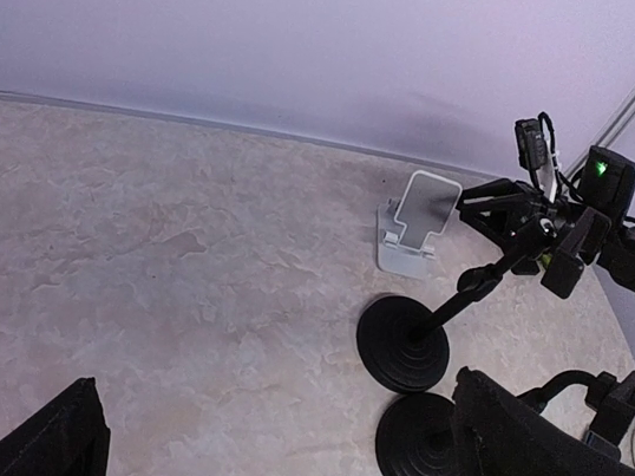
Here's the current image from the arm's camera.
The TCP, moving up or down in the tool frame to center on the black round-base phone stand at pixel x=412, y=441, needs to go 26.2 cm down.
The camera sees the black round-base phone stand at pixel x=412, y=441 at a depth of 32.8 cm.
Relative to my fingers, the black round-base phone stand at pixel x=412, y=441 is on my right.
